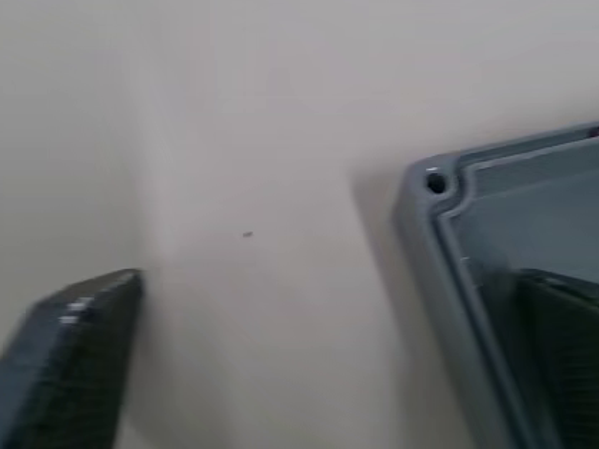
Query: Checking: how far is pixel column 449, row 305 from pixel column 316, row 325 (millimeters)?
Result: Straight line: 24 mm.
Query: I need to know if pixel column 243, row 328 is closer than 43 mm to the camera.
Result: No
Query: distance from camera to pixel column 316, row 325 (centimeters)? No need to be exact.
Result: Roughly 10 cm from the viewpoint.
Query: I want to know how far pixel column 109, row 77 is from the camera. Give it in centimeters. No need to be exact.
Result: It's roughly 12 cm from the lens.
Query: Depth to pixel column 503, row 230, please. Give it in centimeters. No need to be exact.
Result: It's about 11 cm away.
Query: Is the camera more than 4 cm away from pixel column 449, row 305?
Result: Yes
